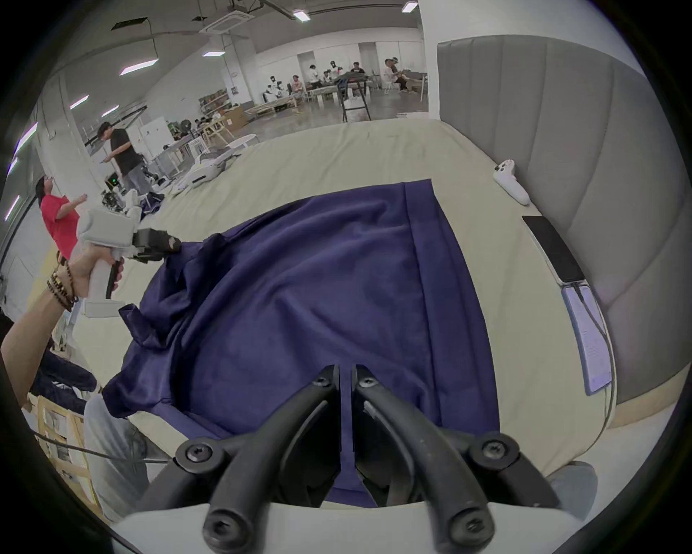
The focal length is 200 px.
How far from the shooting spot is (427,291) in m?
0.23

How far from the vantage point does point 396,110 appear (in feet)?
9.39

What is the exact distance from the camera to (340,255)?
0.883 ft

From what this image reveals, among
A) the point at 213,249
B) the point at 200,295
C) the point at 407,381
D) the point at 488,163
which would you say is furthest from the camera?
the point at 488,163

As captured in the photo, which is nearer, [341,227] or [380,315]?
[380,315]

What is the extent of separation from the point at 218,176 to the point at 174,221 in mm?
261

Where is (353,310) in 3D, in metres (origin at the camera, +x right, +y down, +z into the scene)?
(0.008, 0.037, 0.230)

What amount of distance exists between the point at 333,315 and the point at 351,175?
1.097ft

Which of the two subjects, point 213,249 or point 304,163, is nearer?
point 213,249

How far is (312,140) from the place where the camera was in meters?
0.64

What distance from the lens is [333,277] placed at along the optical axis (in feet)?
0.84

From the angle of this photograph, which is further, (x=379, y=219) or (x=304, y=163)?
(x=304, y=163)

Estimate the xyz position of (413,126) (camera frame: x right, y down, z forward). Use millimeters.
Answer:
(261, -583, 623)

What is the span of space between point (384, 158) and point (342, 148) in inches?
6.29

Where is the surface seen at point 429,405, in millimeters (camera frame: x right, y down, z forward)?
(78, 118, 156)

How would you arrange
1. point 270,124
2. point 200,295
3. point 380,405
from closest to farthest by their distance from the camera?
point 380,405, point 200,295, point 270,124

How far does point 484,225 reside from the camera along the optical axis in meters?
0.28

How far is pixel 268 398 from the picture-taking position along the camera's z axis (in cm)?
18.8

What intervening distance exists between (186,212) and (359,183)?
554 millimetres

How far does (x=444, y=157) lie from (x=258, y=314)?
1.795 feet

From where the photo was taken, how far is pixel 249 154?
715mm

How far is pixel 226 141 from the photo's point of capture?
359.0 centimetres

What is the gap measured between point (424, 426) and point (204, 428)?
24.1 cm
